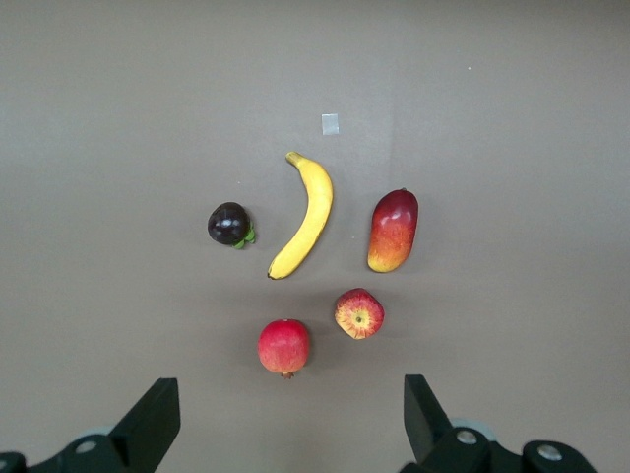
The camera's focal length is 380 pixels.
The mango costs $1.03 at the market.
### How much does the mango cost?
$1.03

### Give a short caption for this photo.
Assorted fruit on a plain grey surface

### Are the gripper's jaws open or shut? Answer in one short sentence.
The gripper's jaws are open.

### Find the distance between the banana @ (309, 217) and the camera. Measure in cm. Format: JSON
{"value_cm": 54.3}

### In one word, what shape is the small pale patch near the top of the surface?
Square

